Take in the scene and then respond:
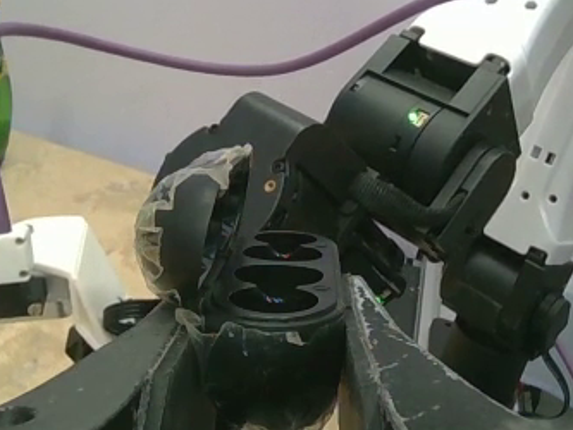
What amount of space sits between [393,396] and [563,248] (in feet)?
1.308

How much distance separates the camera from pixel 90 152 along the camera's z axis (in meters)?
0.879

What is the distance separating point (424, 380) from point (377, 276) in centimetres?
19.6

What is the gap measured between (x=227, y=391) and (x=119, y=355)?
0.058ft

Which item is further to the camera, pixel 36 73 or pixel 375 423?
pixel 36 73

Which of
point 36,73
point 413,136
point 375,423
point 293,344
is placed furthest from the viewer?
point 36,73

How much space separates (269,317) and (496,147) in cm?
21.2

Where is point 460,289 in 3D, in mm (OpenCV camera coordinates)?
(124, 53, 475)

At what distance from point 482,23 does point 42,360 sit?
37.0 cm

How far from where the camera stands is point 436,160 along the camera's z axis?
271 mm

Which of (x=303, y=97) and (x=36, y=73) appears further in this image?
(x=36, y=73)

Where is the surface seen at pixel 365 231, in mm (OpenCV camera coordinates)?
(33, 7, 280)

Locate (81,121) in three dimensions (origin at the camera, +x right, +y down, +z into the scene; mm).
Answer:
(-261, -121, 866)

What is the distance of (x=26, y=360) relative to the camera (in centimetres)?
47.9

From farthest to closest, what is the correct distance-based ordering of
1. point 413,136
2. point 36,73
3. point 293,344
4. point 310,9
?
point 36,73
point 310,9
point 413,136
point 293,344

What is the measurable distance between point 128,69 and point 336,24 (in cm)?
26.6

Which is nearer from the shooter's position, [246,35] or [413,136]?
[413,136]

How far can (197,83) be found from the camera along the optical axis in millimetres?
808

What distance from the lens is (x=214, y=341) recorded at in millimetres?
103

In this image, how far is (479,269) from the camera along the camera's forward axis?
462 mm

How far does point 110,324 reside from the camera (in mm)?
294

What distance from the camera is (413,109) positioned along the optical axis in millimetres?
285

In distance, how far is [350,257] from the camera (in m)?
0.273
